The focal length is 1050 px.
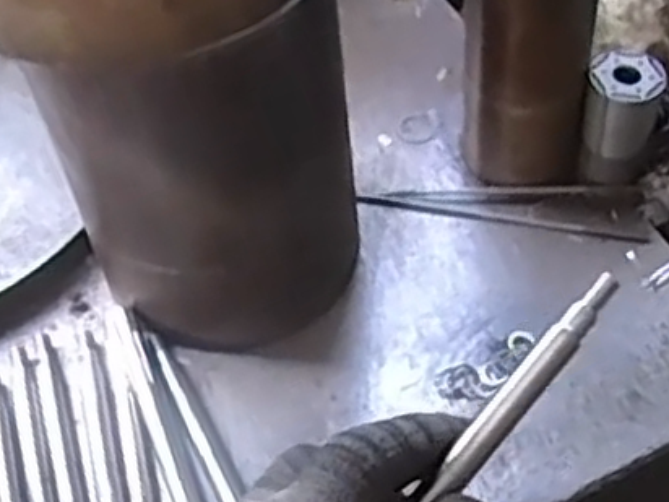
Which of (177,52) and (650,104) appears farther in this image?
(650,104)

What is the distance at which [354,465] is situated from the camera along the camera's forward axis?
29.9 centimetres

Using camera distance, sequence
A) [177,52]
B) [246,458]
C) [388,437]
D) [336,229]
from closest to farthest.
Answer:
[388,437] < [177,52] < [246,458] < [336,229]

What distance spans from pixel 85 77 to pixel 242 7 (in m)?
0.06

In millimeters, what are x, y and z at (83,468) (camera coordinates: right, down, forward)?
(-111, 96, 474)

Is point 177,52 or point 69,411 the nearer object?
point 177,52

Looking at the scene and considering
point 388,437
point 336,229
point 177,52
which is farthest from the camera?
point 336,229

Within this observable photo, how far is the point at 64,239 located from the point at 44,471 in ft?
0.41

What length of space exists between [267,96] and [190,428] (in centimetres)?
16.1

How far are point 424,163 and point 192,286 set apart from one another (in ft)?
0.56

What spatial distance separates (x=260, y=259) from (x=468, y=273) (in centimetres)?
11.7

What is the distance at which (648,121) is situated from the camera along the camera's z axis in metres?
0.52

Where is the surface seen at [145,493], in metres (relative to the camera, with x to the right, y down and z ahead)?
(-0.082, 0.105, 0.462)

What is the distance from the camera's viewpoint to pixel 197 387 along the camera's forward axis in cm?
49.9

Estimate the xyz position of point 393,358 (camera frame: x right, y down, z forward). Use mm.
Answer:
(28, 51, 502)

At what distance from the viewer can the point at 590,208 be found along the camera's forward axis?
553mm

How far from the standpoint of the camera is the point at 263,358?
1.677 ft

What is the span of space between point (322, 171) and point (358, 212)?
0.08m

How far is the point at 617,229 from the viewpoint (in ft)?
1.78

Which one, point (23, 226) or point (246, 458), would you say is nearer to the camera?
point (246, 458)

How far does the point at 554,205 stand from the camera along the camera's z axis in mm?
556

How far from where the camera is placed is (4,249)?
1.772 feet

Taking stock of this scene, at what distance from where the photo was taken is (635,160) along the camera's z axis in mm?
535
